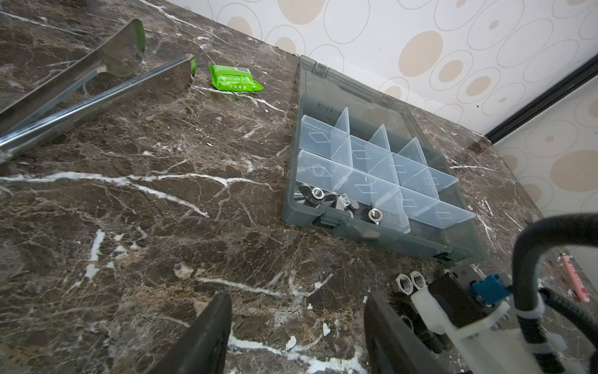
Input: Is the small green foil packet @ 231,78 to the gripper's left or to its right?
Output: left
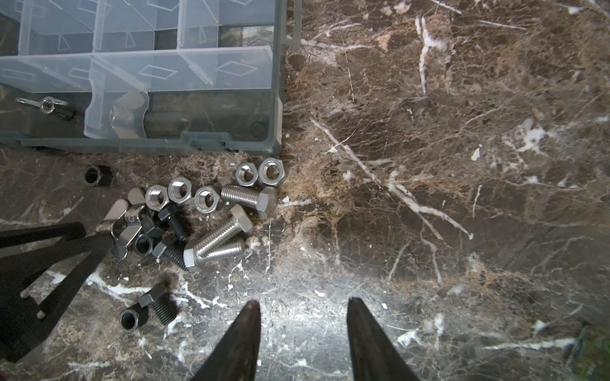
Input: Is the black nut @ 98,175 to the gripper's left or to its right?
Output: left
